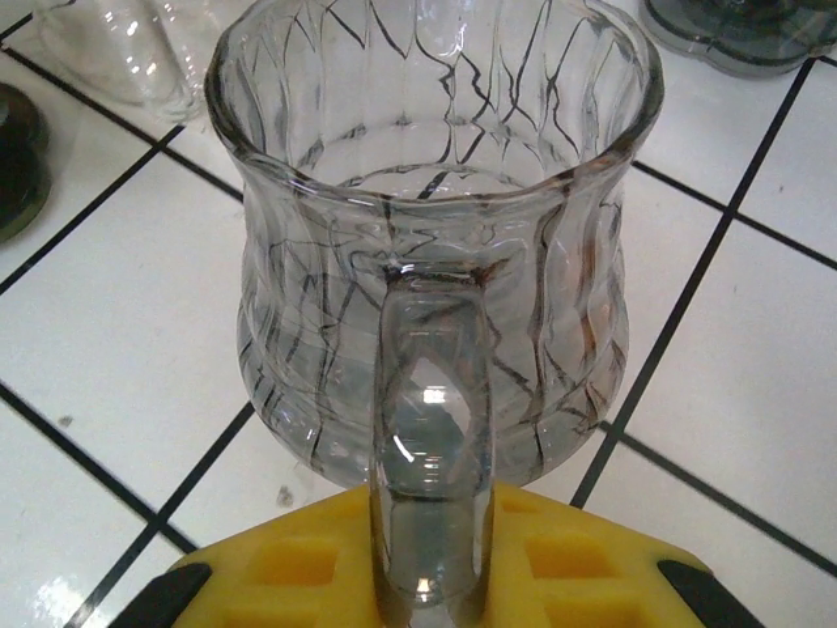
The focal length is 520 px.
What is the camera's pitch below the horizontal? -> 67 degrees.
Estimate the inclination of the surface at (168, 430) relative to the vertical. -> 90 degrees.
